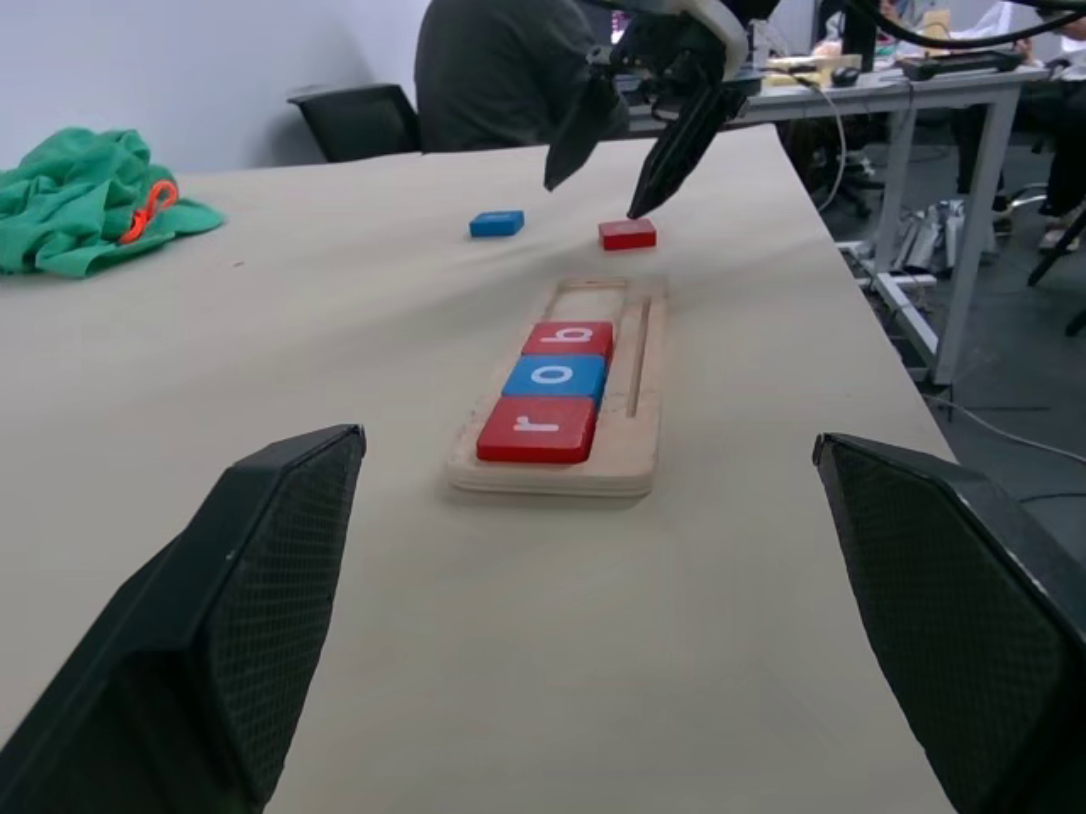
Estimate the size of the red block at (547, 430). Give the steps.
True size ~ 3.3 cm
Edges: (482, 430), (593, 430)
Apparent size = 593 - 482 = 111 px
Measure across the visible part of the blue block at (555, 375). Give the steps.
True size ~ 3.2 cm
Edges: (513, 372), (604, 380)
Apparent size = sqrt((604 - 513)**2 + (380 - 372)**2) = 91 px
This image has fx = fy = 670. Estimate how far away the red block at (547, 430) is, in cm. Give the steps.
Distance = focal length * true size / apparent size = 670 * 3.3 / 111 = 19.9 cm
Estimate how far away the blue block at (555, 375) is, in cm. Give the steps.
Distance = focal length * true size / apparent size = 670 * 3.2 / 91 = 23.6 cm
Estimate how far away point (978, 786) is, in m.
0.065
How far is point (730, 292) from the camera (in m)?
0.309
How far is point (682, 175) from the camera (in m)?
0.354
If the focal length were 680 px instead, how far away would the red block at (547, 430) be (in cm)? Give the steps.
Distance = focal length * true size / apparent size = 680 * 3.3 / 111 = 20.2 cm
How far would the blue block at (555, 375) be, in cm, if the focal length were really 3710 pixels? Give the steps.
Distance = focal length * true size / apparent size = 3710 * 3.2 / 91 = 130.5 cm
